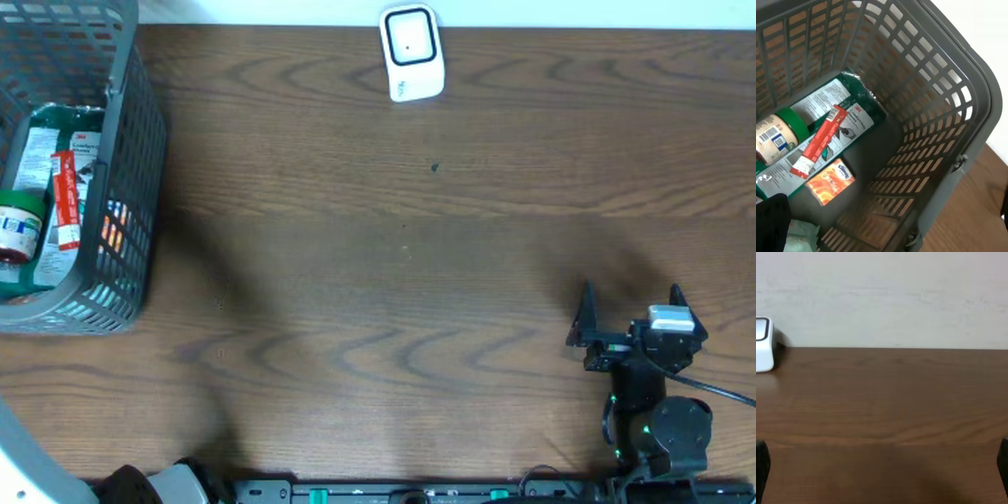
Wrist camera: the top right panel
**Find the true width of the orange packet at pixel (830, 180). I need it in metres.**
about 0.051 m

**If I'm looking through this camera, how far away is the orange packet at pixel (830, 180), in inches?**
about 16.2 in

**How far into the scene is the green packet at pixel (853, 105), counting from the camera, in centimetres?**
about 49.2 cm

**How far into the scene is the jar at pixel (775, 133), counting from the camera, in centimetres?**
about 35.4 cm

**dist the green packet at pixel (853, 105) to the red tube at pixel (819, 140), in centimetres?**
about 10.8 cm

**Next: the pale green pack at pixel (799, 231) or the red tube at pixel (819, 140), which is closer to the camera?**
the pale green pack

